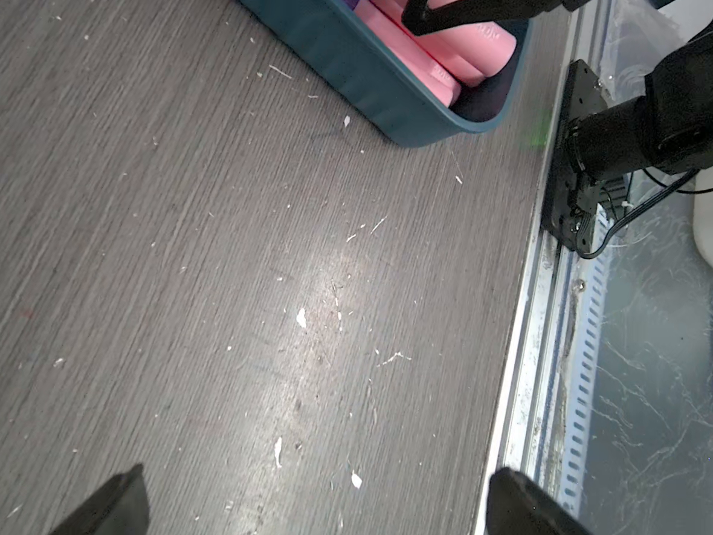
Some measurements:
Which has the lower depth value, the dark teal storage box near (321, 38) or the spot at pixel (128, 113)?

the spot at pixel (128, 113)

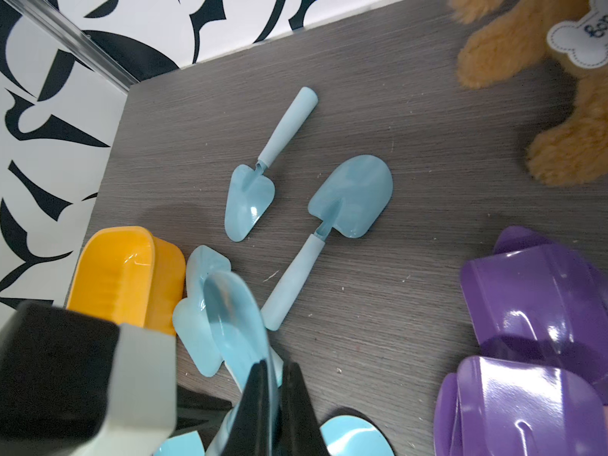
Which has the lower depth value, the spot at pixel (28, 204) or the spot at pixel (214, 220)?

the spot at pixel (214, 220)

